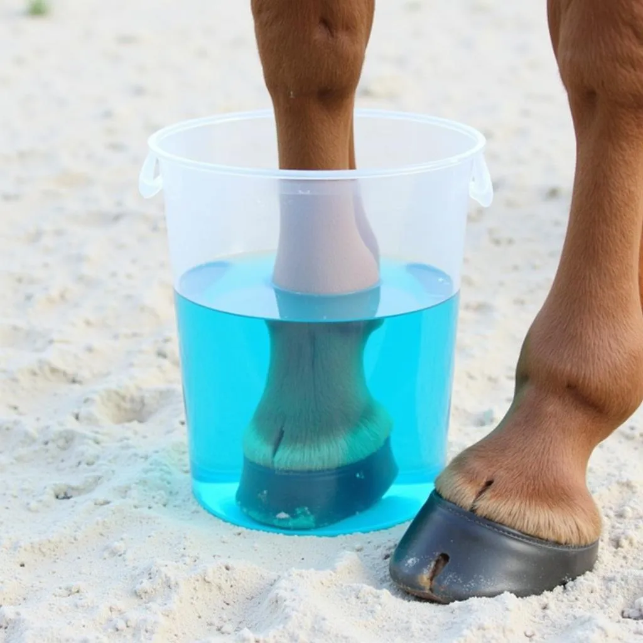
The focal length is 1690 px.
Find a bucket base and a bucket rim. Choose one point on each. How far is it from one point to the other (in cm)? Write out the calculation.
Bucket base: pixel (358, 524), depth ≈ 125.6 cm
Bucket rim: pixel (317, 175), depth ≈ 117.9 cm
Difference in the image plane ≈ 25.5 cm
Depth difference = 125.6 − 117.9 = 7.7 cm
Straight-line distance = √(difference in the image plane² + depth difference²) = √(25.5² + 7.7²) = 26.6 cm
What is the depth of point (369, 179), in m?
1.201
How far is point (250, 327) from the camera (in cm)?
123.6
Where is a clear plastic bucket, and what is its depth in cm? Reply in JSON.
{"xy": [316, 316], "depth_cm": 121.9}
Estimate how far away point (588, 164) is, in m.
1.114
